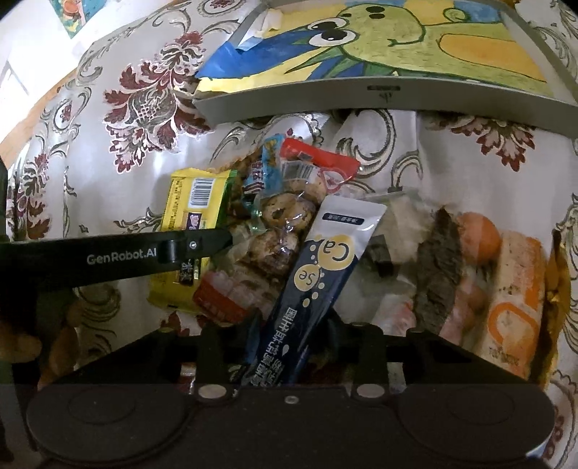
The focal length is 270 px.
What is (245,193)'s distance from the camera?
0.200 metres

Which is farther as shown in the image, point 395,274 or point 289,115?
point 289,115

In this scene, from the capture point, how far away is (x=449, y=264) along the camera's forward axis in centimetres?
13.1

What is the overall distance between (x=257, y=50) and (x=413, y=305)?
31.6cm

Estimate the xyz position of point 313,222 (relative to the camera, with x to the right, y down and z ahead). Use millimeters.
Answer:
(13, -17, 170)

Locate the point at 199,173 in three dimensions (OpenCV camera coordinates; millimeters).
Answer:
(-70, -58, 192)

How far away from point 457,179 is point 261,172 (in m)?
0.148

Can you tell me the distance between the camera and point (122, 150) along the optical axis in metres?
0.241

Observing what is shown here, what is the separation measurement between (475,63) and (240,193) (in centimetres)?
25.5

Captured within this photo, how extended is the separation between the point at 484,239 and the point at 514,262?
2.5cm

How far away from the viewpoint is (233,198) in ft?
0.674

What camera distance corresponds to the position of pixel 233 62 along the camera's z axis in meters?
0.244

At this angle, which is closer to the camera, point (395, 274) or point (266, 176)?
point (395, 274)

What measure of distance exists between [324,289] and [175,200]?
13.2 centimetres

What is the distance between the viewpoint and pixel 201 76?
0.221 metres

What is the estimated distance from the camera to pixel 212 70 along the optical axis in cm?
22.9

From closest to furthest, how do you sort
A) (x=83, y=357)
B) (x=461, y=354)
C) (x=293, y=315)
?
(x=461, y=354) → (x=293, y=315) → (x=83, y=357)

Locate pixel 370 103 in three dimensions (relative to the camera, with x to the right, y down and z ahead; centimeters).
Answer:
(6.0, -11.0, 17.8)

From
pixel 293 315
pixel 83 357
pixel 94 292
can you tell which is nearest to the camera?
pixel 293 315

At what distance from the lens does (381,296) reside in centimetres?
14.9

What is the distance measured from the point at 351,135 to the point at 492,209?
0.120m

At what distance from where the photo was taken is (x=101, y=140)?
0.757ft

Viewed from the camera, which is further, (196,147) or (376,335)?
(196,147)
